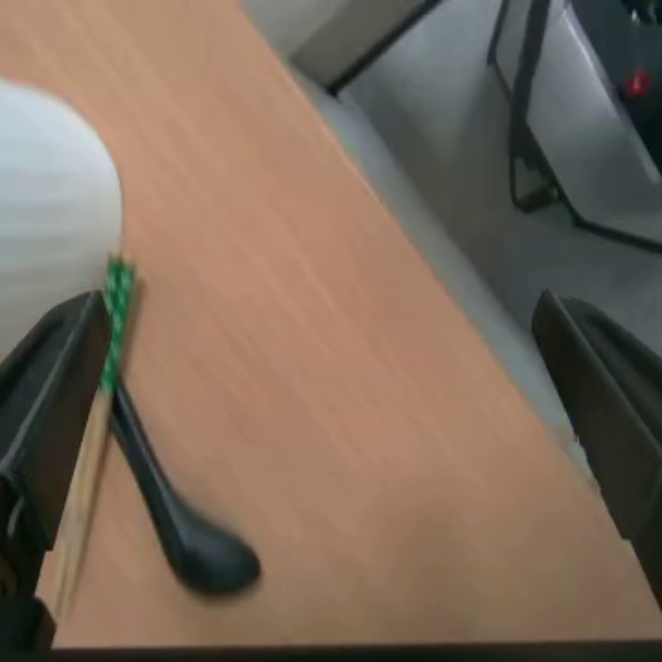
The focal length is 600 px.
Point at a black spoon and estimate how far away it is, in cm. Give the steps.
Location: (175, 530)
Opposite edges: (111, 428), (238, 593)
Size in the image = √((238 − 111)² + (593 − 428)²) = 208 px
Physical size ≈ 9.4 cm
Depth = focal length × physical size / size in the image = 600 × 9.4 / 208 = 27.1 cm
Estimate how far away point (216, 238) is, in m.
0.240
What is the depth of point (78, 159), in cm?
24.4
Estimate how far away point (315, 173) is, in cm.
21.8
